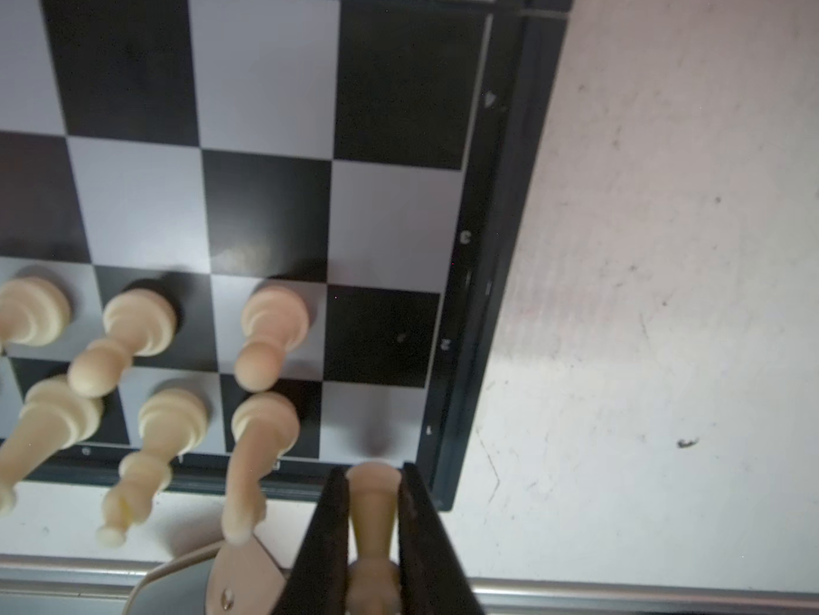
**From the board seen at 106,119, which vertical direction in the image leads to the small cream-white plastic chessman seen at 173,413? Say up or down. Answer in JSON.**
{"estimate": "down"}

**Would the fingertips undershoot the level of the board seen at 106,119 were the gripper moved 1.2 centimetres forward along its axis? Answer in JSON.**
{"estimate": true}

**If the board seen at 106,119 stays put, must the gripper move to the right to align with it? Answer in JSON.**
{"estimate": false}

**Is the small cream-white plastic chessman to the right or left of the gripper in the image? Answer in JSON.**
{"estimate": "left"}

